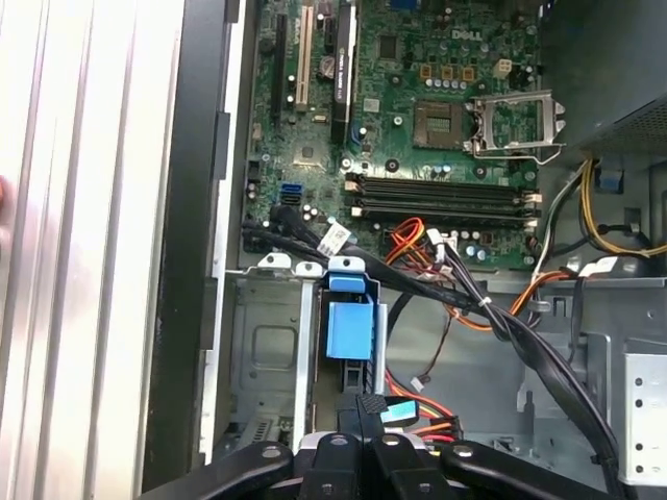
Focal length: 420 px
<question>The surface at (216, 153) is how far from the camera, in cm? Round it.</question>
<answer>around 19 centimetres</answer>
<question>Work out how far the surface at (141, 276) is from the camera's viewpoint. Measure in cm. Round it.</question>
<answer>around 35 centimetres</answer>
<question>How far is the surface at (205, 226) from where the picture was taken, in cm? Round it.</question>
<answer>around 18 centimetres</answer>
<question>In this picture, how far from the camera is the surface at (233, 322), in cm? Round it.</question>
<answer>around 34 centimetres</answer>
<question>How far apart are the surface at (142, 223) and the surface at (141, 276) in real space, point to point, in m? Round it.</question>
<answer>around 0.05 metres</answer>
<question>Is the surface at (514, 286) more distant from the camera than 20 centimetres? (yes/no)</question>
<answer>yes</answer>
